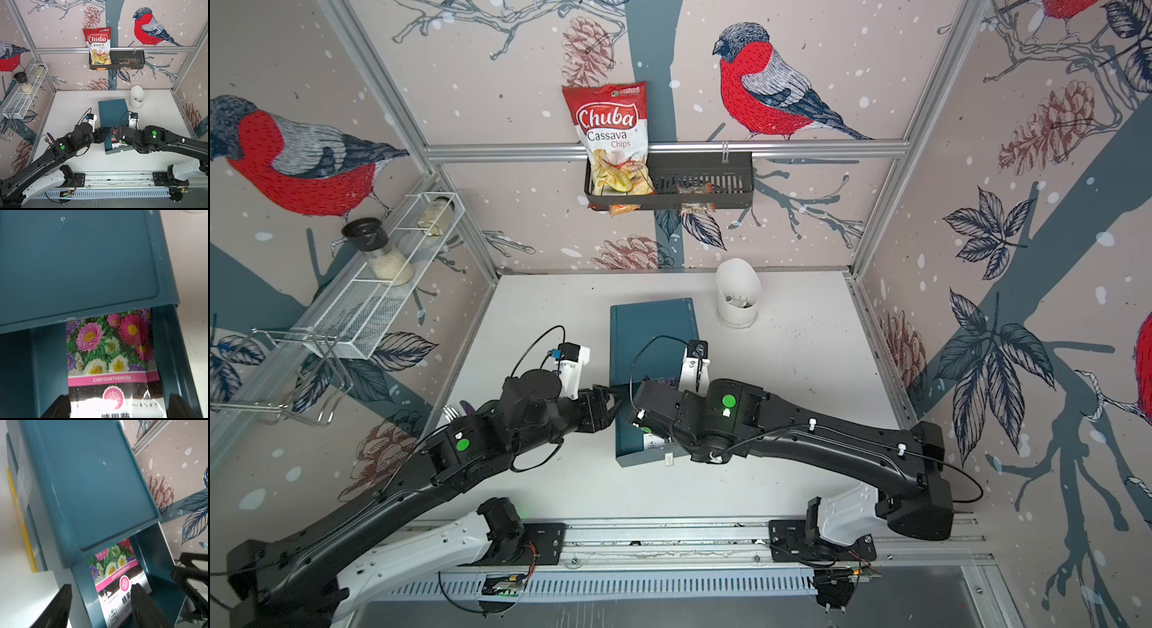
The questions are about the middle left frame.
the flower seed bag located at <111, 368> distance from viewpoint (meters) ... 0.176
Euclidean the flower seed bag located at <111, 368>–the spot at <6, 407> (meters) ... 0.122
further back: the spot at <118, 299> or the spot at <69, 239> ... spot at <69, 239>
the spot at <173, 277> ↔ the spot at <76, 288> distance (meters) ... 0.081
